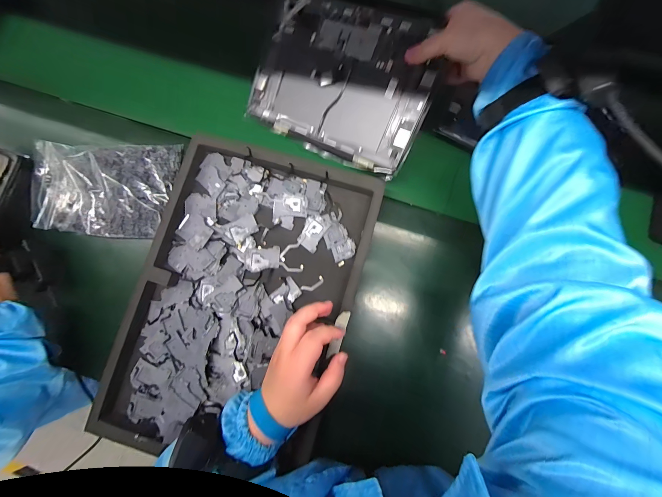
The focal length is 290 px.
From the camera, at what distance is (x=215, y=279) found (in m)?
0.398

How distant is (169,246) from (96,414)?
0.746ft

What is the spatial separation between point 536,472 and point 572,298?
0.114 meters

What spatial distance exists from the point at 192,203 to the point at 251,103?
17.7 cm

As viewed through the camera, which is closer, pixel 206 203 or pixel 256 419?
pixel 256 419

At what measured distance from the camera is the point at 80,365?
51.5cm

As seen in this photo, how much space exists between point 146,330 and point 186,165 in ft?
0.773

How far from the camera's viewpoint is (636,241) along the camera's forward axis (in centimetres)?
44.6

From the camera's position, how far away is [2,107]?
1.501 ft

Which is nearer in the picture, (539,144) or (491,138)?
(539,144)

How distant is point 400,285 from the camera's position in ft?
1.388

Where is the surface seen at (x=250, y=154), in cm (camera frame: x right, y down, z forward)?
(-11.2, -13.1, 39.8)

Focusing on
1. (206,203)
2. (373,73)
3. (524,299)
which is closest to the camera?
(524,299)

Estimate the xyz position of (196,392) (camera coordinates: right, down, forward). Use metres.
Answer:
(-0.168, 0.180, 0.359)

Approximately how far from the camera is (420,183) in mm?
445

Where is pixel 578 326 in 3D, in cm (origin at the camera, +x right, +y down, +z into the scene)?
(17.0, 5.4, 19.7)

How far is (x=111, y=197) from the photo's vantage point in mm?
422

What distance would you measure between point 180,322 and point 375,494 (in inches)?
12.13

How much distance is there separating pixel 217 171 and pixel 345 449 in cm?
42.3

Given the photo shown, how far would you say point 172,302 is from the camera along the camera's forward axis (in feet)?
1.298

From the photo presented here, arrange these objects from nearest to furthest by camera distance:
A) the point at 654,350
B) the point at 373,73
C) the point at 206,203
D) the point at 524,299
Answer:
the point at 654,350 → the point at 524,299 → the point at 373,73 → the point at 206,203

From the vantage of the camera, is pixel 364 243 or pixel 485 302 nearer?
pixel 485 302

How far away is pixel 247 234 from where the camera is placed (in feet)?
1.348
